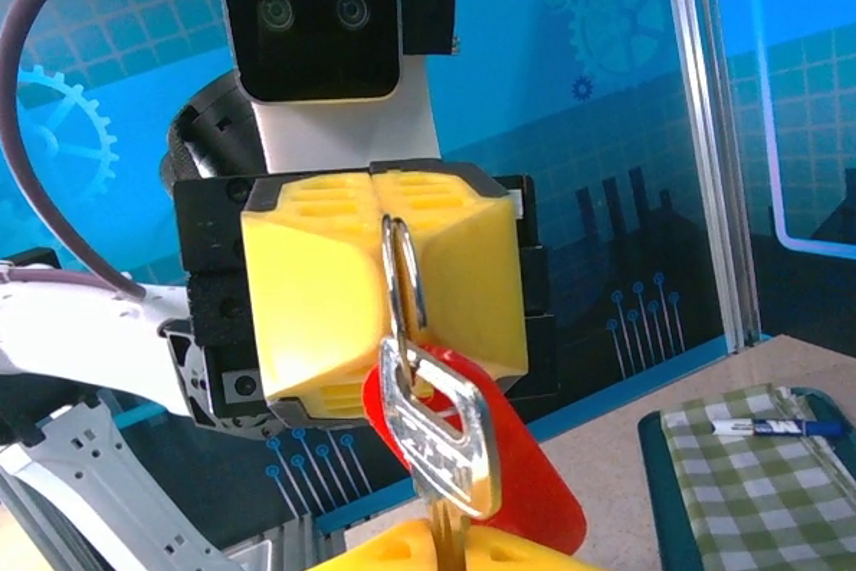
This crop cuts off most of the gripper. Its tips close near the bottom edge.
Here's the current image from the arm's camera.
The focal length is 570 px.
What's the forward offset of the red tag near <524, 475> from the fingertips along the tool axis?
Around 0.7 centimetres

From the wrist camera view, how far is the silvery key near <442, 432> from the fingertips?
Around 3.1 centimetres

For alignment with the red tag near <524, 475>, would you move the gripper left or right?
Right

